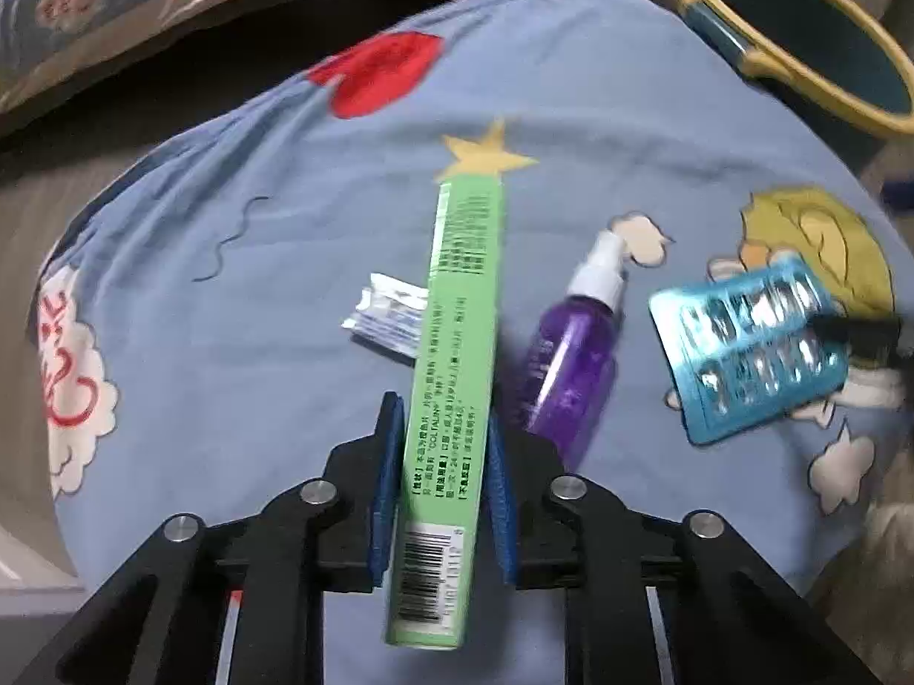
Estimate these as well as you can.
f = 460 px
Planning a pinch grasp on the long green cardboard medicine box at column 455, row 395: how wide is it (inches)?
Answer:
0.8 in.
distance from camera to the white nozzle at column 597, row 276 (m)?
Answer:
0.179 m.
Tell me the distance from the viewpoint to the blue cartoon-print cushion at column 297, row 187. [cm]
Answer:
24.0 cm.
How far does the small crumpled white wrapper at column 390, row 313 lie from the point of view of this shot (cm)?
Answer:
20.0 cm.
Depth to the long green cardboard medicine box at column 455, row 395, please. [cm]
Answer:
10.7 cm.
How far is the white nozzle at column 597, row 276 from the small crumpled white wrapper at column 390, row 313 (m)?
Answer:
0.090 m.
